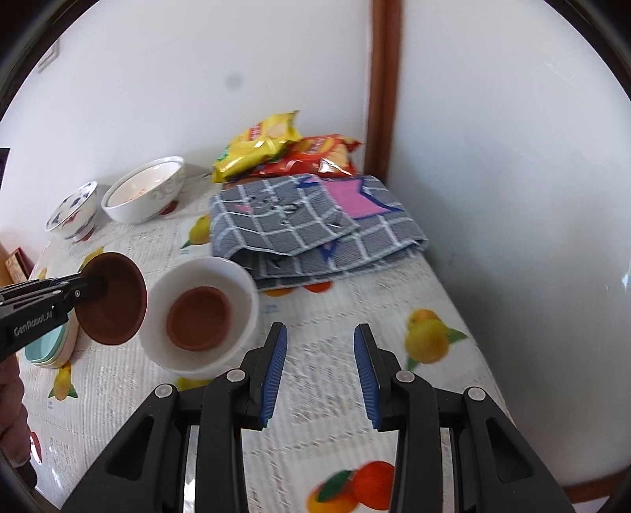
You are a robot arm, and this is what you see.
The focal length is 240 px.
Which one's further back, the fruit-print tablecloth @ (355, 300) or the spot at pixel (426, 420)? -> The fruit-print tablecloth @ (355, 300)
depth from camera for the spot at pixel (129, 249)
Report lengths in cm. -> 32.0cm
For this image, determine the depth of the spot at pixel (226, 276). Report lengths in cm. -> 22.6cm
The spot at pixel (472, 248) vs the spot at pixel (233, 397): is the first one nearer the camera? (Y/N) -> N
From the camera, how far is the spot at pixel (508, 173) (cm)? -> 24.4cm
